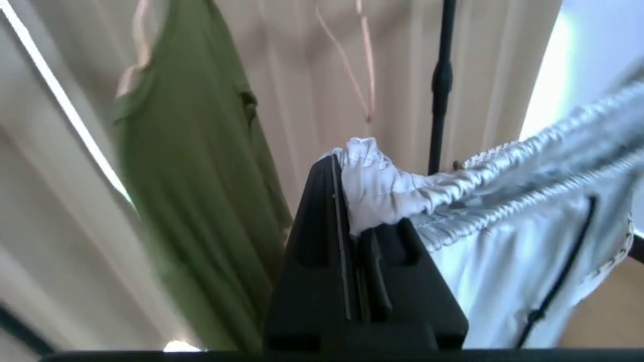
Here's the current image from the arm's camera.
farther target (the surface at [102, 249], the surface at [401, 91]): surface at [401, 91]
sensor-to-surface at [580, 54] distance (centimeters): 109.2
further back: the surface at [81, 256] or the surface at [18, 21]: surface at [81, 256]
